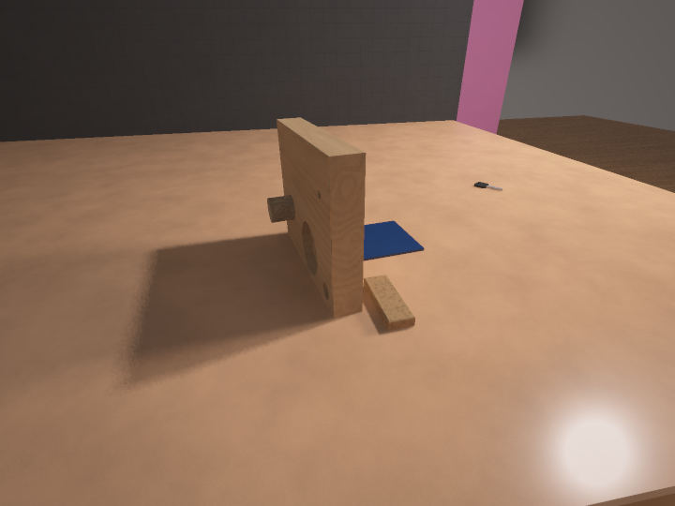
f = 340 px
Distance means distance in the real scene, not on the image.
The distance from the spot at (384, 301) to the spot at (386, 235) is 13.0 cm.
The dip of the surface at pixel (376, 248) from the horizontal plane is 0 deg.
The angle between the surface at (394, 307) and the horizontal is 0 deg.
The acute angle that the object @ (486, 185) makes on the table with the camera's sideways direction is 46 deg.
